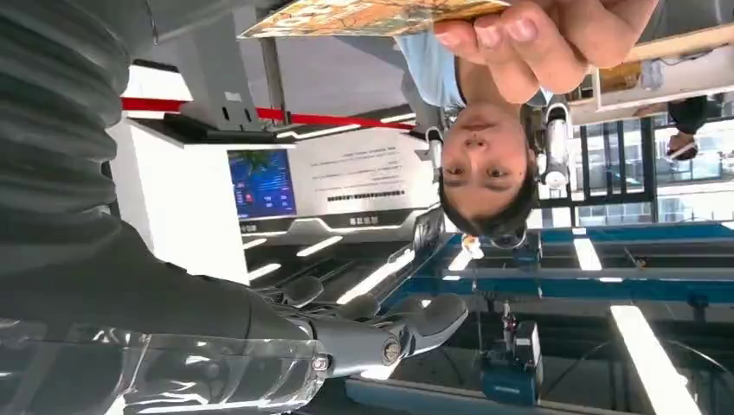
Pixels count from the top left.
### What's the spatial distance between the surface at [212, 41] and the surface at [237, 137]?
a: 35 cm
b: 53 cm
a

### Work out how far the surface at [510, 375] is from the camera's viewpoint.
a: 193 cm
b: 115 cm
a

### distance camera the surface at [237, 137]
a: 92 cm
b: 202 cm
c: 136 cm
c

